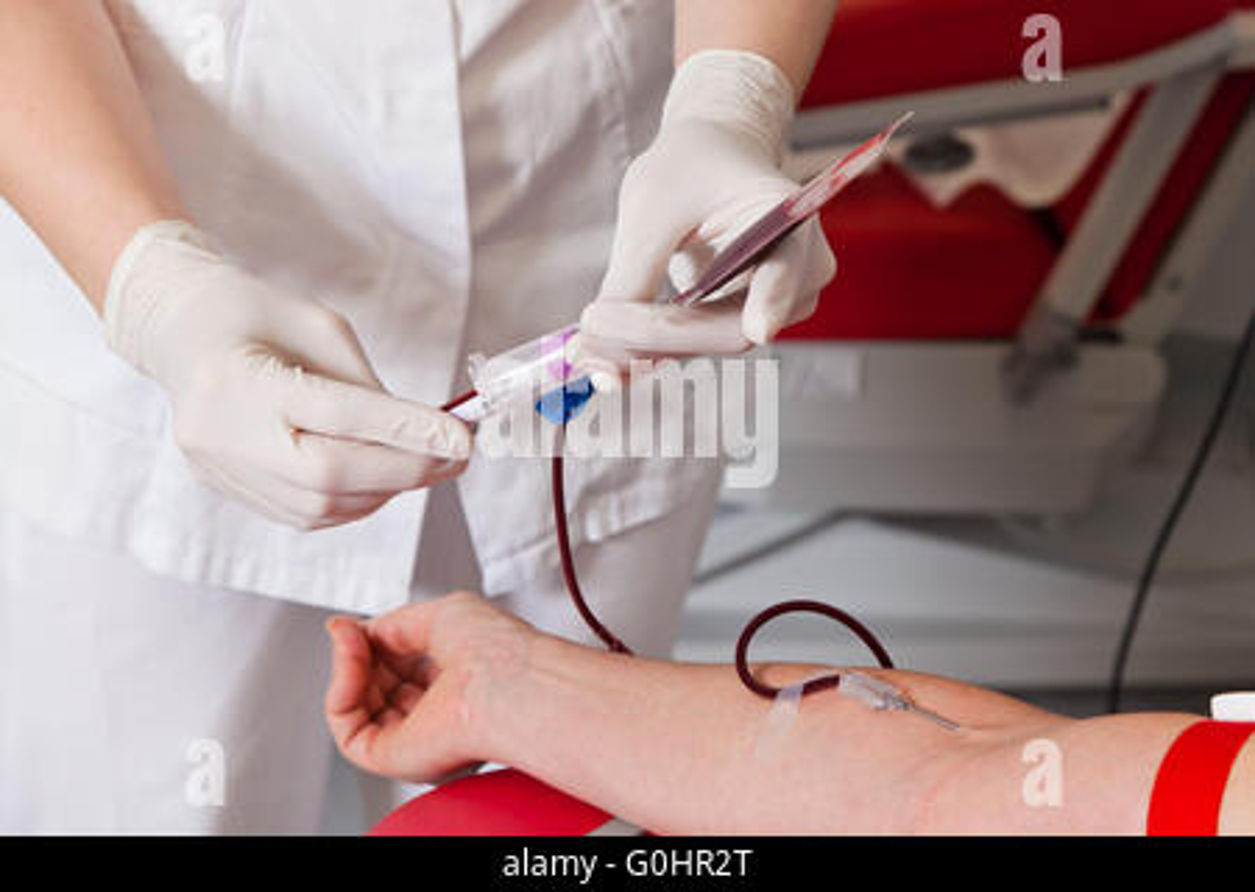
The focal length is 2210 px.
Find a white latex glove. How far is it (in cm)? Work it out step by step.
Position in the image: (269, 386)
Edge pixels: (115, 266), (402, 491)
Apparent size = √((402 - 115)² + (491 - 266)²) = 365 px
Real size ≈ 16.3 cm
Distance = focal length × real size / apparent size = 2210 × 16.3 / 365 = 98.7 cm
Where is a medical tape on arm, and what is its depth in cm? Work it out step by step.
Position in the image: (782, 720)
Edge pixels: (759, 759), (812, 675)
Apparent size = √((812 - 759)² + (759 - 675)²) = 99 px
Real size ≈ 4.3 cm
Distance = focal length × real size / apparent size = 2210 × 4.3 / 99 = 96.0 cm
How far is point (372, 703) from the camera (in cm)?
106.3
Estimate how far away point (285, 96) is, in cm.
106.1
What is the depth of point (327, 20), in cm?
105.1
